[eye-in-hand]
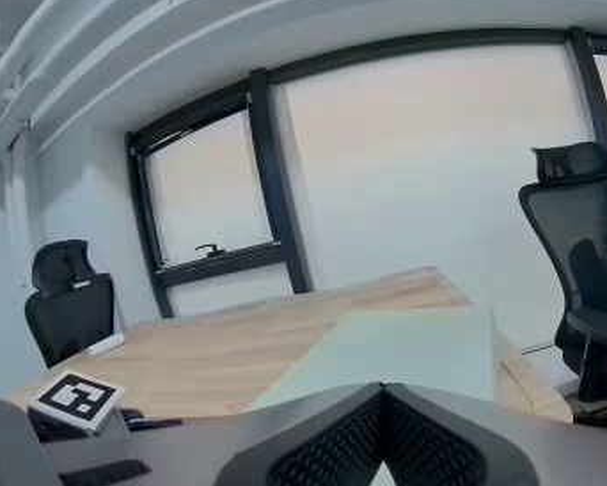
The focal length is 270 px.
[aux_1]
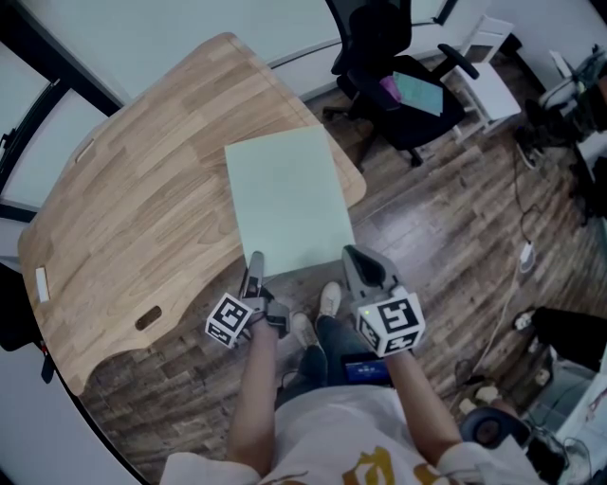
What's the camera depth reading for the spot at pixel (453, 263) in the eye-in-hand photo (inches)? 42.0
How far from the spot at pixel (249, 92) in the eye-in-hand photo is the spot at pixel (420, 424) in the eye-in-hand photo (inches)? 56.3
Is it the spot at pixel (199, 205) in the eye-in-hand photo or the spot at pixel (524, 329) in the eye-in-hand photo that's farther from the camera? spot at pixel (199, 205) in the eye-in-hand photo
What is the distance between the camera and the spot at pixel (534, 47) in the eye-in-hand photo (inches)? 31.8
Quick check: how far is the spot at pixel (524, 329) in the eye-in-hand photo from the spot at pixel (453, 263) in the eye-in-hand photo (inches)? 20.5
